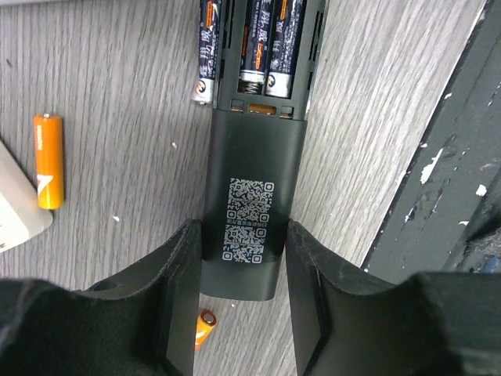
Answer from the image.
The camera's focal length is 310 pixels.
If every pixel's y is replaced by the image height minus y, which side of the dark battery near <260, 51> does the white remote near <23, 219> land on, left or right?
=> left
Which has less clearance from the photo's top edge, the orange battery near <48, 124> or the white remote?
=> the orange battery
Which way, left or right, should the view swing so the shot moves off the white remote and onto the dark battery near <260, 51>?
=> right
Suppose the image is a map with north at the bottom. Is the orange battery near <48, 124> north of the white remote?
=> no
